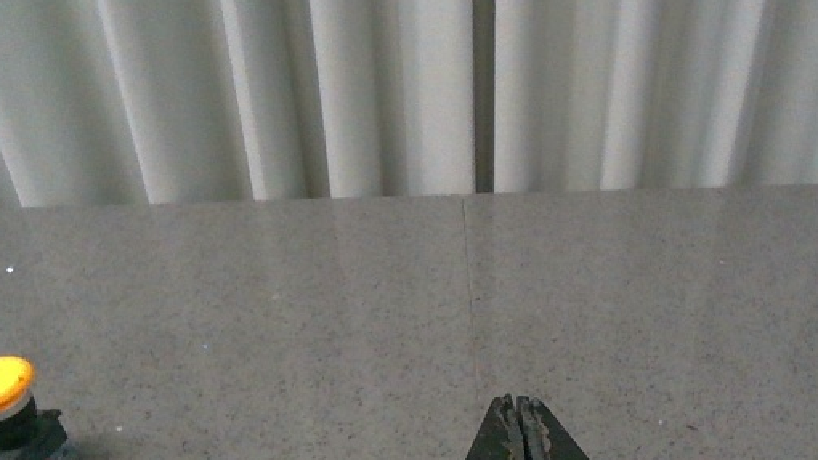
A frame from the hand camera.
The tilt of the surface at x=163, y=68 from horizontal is 88 degrees.
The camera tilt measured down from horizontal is 26 degrees.
